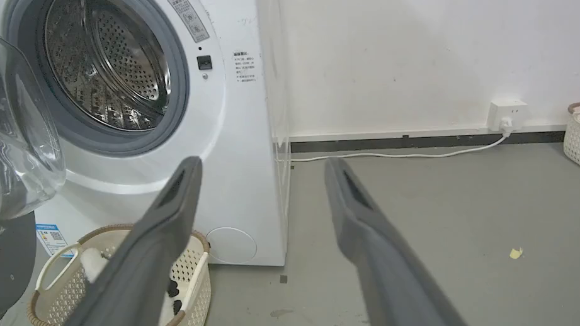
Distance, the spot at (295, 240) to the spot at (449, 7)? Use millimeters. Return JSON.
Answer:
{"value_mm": 779}
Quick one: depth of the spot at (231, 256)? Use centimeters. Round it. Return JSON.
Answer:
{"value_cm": 69}
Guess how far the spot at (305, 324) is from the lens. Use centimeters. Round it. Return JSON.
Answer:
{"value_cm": 62}
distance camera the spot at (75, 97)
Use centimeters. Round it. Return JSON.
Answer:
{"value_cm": 61}
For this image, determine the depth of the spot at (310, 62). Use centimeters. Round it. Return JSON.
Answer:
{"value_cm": 99}
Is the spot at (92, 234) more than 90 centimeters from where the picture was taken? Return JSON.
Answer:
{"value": false}
